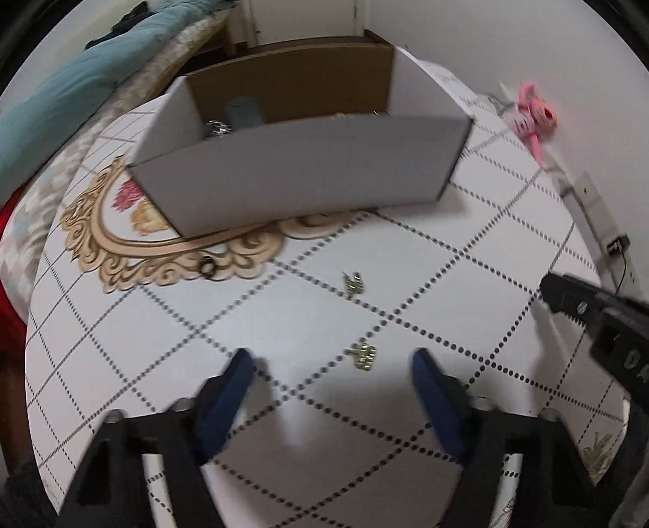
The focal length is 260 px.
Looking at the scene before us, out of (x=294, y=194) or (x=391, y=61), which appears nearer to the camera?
(x=294, y=194)

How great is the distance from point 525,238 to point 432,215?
7.8 cm

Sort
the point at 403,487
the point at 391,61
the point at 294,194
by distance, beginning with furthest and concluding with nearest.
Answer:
the point at 391,61 > the point at 294,194 > the point at 403,487

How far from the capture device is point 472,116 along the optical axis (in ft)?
0.34

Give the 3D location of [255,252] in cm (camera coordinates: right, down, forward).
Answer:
(-4.1, -0.7, 15.4)

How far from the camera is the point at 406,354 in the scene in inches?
4.90

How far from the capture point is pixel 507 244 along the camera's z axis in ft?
0.50

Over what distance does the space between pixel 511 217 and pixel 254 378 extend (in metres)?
0.21

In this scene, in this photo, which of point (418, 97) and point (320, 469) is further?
point (418, 97)

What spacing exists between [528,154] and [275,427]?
0.33m

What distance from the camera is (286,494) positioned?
93 millimetres

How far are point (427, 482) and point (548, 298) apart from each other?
0.12 meters

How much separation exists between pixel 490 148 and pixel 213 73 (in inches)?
9.97

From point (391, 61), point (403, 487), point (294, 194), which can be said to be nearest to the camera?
point (403, 487)

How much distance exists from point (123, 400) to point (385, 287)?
0.586 ft

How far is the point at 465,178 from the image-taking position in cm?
17.9

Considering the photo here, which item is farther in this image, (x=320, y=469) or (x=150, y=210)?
(x=150, y=210)

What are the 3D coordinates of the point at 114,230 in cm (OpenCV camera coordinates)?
(-18.0, -3.2, 17.2)

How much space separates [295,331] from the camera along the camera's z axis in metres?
0.13

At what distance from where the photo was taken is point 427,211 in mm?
164

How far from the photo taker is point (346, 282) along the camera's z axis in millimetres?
143

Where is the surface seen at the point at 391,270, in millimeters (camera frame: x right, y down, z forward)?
(38, 4, 146)

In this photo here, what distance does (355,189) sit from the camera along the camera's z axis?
0.482ft
